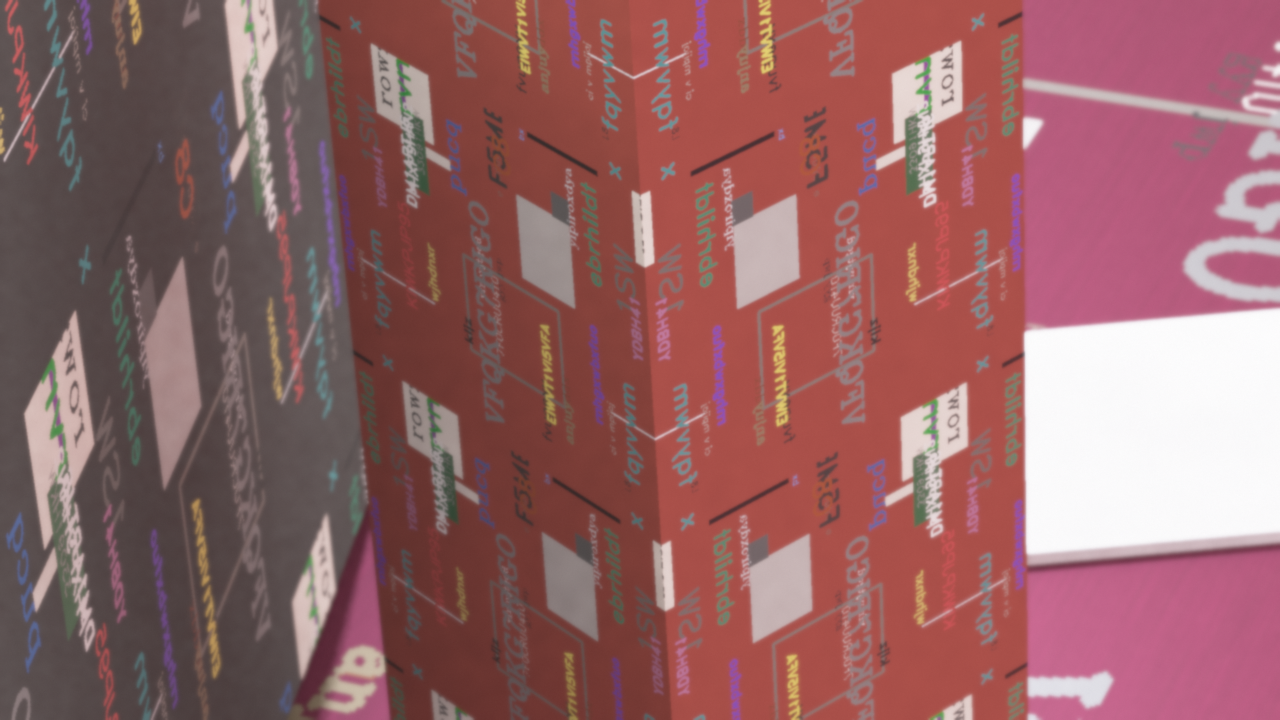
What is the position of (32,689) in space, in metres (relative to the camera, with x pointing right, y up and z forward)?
(-0.083, -0.045, 0.643)

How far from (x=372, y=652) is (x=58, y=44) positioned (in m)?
0.192

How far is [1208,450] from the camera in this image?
839 millimetres

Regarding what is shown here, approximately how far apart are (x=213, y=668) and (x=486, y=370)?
0.105 metres

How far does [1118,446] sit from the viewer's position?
2.762ft

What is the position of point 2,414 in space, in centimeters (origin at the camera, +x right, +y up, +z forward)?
(-8.5, -0.7, 62.4)

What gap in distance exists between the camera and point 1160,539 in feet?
2.682

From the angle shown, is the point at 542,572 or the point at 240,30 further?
the point at 240,30

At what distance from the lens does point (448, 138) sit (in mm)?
640

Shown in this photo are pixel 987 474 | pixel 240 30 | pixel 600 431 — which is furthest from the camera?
pixel 240 30

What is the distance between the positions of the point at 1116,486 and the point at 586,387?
215mm

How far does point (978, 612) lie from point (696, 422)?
7.8cm

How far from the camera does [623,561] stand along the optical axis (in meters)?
0.649

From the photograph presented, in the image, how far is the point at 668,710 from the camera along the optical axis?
0.655m

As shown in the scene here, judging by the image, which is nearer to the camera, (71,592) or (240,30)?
(71,592)

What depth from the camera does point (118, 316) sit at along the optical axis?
677mm

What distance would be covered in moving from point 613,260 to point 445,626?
3.76 inches

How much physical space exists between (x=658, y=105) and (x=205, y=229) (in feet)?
0.450

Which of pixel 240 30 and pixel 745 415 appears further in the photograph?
pixel 240 30

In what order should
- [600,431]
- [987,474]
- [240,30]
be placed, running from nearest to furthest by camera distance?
[600,431]
[987,474]
[240,30]

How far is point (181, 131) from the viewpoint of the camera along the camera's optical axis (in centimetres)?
70.6

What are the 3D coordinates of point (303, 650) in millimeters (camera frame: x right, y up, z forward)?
(-57, -49, 799)

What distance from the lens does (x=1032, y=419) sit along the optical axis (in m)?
0.851
